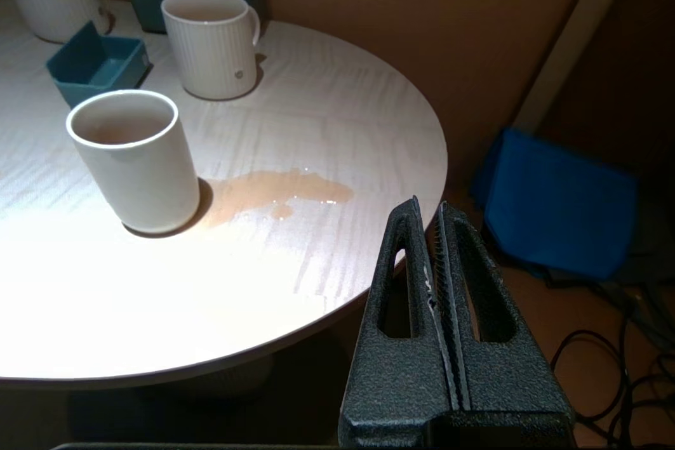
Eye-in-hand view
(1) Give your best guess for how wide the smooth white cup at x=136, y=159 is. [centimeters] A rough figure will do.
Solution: 7 cm.
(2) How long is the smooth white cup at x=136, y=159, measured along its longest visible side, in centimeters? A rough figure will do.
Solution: 12 cm.
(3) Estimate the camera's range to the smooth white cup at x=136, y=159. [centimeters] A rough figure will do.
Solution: 29 cm.
